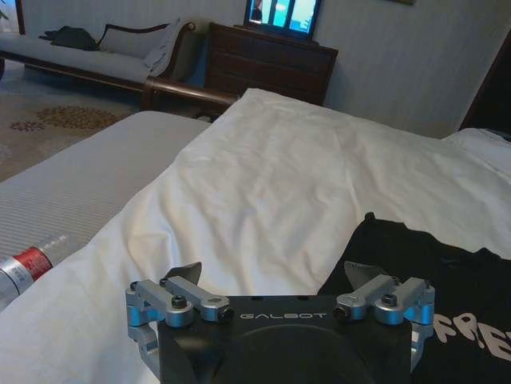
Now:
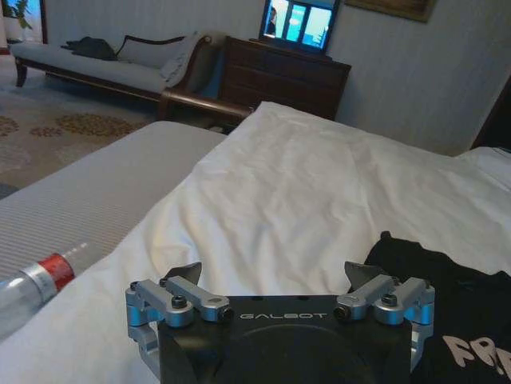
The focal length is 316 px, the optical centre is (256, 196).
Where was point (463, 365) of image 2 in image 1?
[444, 340]
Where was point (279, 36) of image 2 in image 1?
[266, 22]
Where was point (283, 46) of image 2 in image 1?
[269, 31]
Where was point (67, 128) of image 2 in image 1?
[49, 121]
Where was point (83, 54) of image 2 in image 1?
[62, 44]
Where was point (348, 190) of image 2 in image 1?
[333, 174]
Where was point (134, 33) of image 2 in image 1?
[115, 21]
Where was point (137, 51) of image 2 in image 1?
[119, 40]
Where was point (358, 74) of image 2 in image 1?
[345, 59]
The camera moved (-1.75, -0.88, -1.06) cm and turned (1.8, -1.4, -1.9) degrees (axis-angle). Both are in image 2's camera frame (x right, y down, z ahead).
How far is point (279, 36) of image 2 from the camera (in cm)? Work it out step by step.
Same point in image 1: (266, 22)
Lens distortion: small
Corrected for the turn = (266, 22) rotated by (-1.8, 1.4, 1.9) degrees = (279, 35)
Shift in y = 35 - 36 = -1 px, too small to triangulate
Depth by eye ≈ 309.7 cm
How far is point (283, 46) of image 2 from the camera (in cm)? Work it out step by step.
Same point in image 1: (269, 31)
Lens distortion: small
Corrected for the turn = (269, 31) rotated by (-1.8, 1.4, 1.9) degrees = (282, 44)
Shift in y = 44 - 46 = -2 px, too small to triangulate
Depth by eye ≈ 304.3 cm
